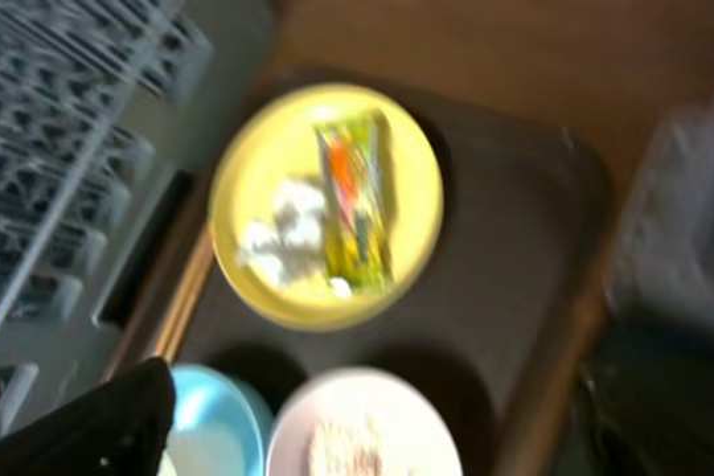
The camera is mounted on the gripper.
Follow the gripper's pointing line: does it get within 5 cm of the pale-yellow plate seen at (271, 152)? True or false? False.
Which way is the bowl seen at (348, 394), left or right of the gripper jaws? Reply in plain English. Easy: left.
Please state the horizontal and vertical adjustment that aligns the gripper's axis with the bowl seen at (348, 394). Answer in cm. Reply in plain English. Shift 1.1 cm to the left and 14.8 cm down.
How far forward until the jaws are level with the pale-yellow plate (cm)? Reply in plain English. Approximately 28.6 cm.
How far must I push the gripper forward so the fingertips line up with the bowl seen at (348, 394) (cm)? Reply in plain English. 14.9 cm more.
